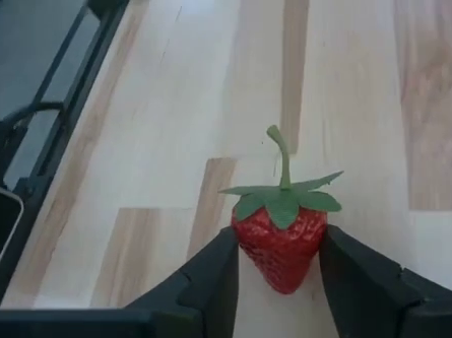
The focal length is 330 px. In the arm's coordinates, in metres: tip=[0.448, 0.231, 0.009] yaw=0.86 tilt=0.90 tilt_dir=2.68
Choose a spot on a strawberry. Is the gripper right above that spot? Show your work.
Strawberry: at (279, 237)
Spot straight below the gripper: (280, 238)
Error right in the image ≈ 0.003 m
Error up in the image ≈ -0.004 m
Image right, in the arm's axes = (cos(yaw), sin(yaw)) = (cos(0.86), sin(0.86)) = (0.652, 0.758)
Image up, in the arm's axes = (-sin(yaw), cos(yaw)) = (-0.758, 0.652)
Move = error right × image right + error up × image up = 0.003 × (0.652, 0.758) + (-0.004) × (-0.758, 0.652) = (0.005, 0.000) m
Target = tip + move = (0.448, 0.231) + (0.005, 0.000) = (0.453, 0.231) m
Distance to move = √(0.005² + 0.000²) = 0.005 m
Lined up (within 0.02 m)? 0.005 < 0.02, so yes
